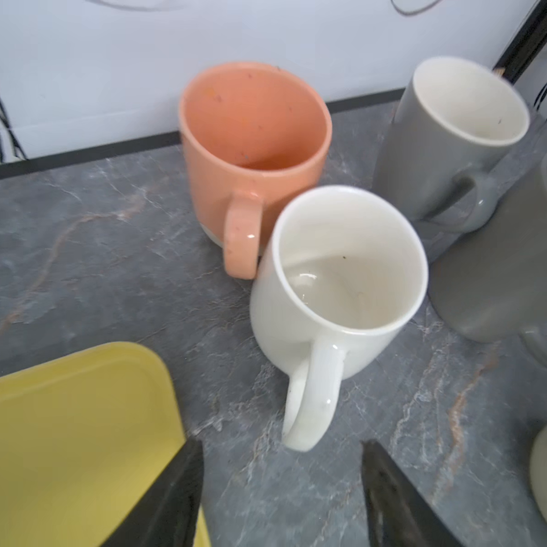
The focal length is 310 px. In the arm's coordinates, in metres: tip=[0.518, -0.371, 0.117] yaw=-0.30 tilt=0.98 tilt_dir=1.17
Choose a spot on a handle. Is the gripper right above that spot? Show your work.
Handle: at (314, 382)
Where the gripper would land: (254, 457)
Offset right in the picture ≈ 0.021 m
Offset up in the picture ≈ 0.027 m
Picture right, in the arm's axes = (cos(yaw), sin(yaw)) = (cos(-0.30), sin(-0.30)) = (0.955, -0.296)
Picture up, in the arm's axes = (-sin(yaw), cos(yaw)) = (0.296, 0.955)
Move = offset right × picture right + offset up × picture up = 0.021 × (0.955, -0.296) + 0.027 × (0.296, 0.955) = (0.028, 0.020) m
Goal = tip + move = (0.518, -0.371) + (0.028, 0.020) = (0.546, -0.351) m
Length of the move = √(0.028² + 0.020²) = 0.034 m
Lined up (within 0.02 m)? 0.034 ≥ 0.02, so no
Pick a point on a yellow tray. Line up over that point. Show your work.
Yellow tray: at (28, 458)
Where the gripper would land: (254, 457)
Offset right in the picture ≈ -0.124 m
Offset up in the picture ≈ 0.000 m
Picture right, in the arm's axes = (cos(yaw), sin(yaw)) = (cos(-0.30), sin(-0.30)) = (0.955, -0.296)
Picture up, in the arm's axes = (-sin(yaw), cos(yaw)) = (0.296, 0.955)
Move = offset right × picture right + offset up × picture up = -0.124 × (0.955, -0.296) + 0.000 × (0.296, 0.955) = (-0.118, 0.037) m
Goal = tip + move = (0.518, -0.371) + (-0.118, 0.037) = (0.400, -0.334) m
Length of the move = √((-0.118)² + 0.037²) = 0.124 m
Lined up already (within 0.02 m)? 0.124 ≥ 0.02, so no
